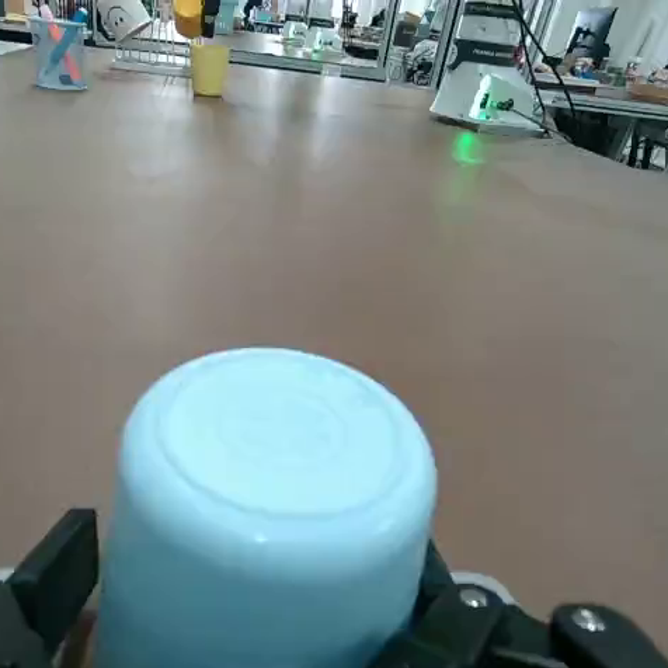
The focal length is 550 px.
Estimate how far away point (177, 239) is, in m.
0.382
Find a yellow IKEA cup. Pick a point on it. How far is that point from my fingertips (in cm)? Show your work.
Where the fingertips would meet: at (245, 521), depth ≈ 15.6 cm
Yellow IKEA cup: at (208, 56), depth ≈ 101.6 cm
Forward = object depth - fingertip depth = 101.6 - 15.6 = 86.0 cm
Right of the fingertips ≈ -11.6 cm
Down from the fingertips ≈ -59.1 cm
Straight-line distance = sqrt(forward^2 + right^2 + down^2) = sqrt(86.0^2 + (-11.6)^2 + (-59.1)^2) = 105.0 cm
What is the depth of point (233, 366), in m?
0.108
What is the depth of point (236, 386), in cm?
10.3
